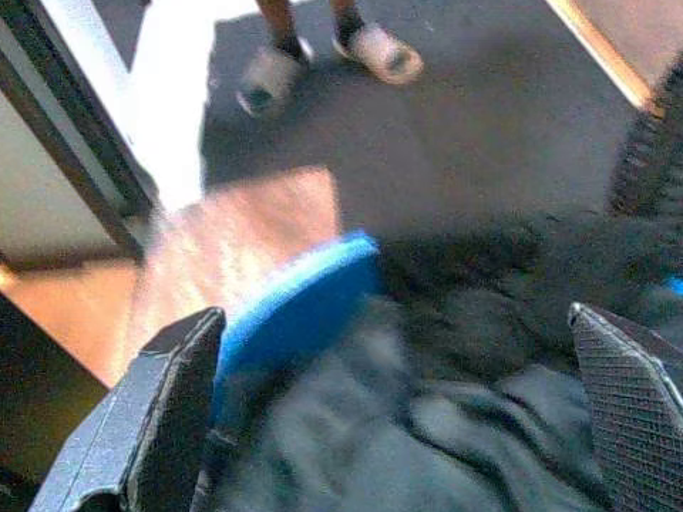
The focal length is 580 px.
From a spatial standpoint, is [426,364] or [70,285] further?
[70,285]

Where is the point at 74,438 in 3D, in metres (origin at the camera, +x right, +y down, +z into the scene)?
(-0.035, 0.024, 0.074)

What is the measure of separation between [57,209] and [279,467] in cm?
86.2

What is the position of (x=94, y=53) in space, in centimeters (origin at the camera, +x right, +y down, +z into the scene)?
(-44.5, -36.5, 103.0)

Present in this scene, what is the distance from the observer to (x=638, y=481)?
0.288ft

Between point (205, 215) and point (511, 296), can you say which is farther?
point (205, 215)

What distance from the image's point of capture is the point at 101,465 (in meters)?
0.070

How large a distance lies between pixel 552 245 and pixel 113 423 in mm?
292

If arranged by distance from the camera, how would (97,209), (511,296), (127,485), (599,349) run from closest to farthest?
(127,485)
(599,349)
(511,296)
(97,209)

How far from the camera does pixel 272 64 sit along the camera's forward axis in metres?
1.314

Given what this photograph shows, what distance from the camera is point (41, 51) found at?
895 millimetres

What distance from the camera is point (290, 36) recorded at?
131.8cm

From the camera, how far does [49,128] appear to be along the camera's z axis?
87.2cm

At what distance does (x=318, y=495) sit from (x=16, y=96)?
0.798m

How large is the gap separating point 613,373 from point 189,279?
98.7cm

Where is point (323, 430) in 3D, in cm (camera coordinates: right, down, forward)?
(-0.9, 9.0, 29.8)

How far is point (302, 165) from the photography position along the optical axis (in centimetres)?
116.7

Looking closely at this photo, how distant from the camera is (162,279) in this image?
3.425ft

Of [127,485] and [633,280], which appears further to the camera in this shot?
[633,280]

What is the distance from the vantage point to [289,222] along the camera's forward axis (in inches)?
42.23

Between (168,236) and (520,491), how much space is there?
0.958 meters

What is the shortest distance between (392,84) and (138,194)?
591 mm

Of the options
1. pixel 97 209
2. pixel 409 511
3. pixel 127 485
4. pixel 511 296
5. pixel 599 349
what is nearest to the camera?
pixel 127 485
